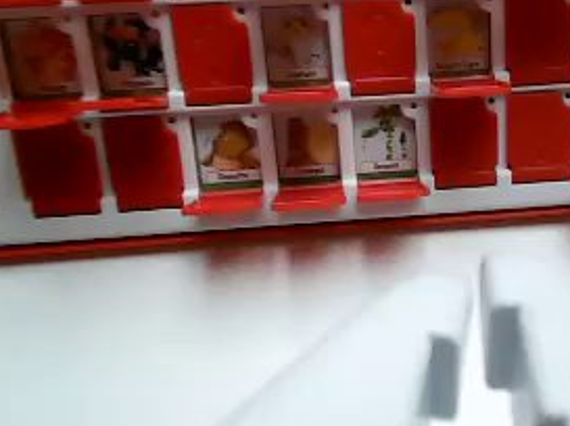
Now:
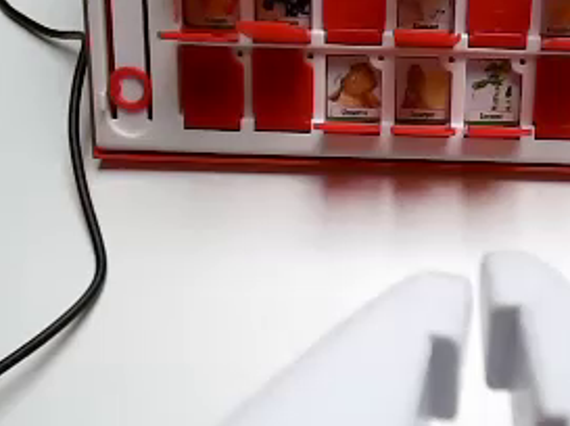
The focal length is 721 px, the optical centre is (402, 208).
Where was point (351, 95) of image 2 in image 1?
[227, 157]
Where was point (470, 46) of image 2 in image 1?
[353, 95]
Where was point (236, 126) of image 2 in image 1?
[96, 207]
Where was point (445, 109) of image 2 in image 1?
[335, 164]
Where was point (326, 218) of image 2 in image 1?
[214, 298]
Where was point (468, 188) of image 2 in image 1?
[370, 248]
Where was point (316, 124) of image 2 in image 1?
[189, 196]
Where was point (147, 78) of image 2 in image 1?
out of view
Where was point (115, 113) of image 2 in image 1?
out of view
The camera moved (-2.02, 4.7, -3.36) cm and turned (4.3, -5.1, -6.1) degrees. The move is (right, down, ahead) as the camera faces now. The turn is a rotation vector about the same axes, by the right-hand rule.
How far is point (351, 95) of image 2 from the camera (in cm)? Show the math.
Same point in image 1: (227, 157)
Lens distortion: small
With the camera's turn undone = (227, 157) rotated by (-4.3, 5.1, 6.1) degrees = (297, 197)
Parallax in y = 197 - 95 = 102 px
Pixels from centre = 197 - 208 = -11 px
Depth = (focal length × move down - pixels from centre × move ahead) / parallax = (721 × 4.7 - (-11) × (-3.36)) / 102 = (3388.7 - 36.96) / 102 = 3351.74 / 102 = 32.9 cm
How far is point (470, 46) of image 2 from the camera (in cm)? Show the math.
Same point in image 1: (353, 95)
Lens distortion: small
With the camera's turn undone = (353, 95) rotated by (-4.3, 5.1, 6.1) degrees = (427, 149)
Parallax in y = 149 - 46 = 103 px
Pixels from centre = 149 - 208 = -59 px
Depth = (focal length × move down - pixels from centre × move ahead) / parallax = (721 × 4.7 - (-59) × (-3.36)) / 103 = (3388.7 - 198.24) / 103 = 3190.46 / 103 = 31.0 cm
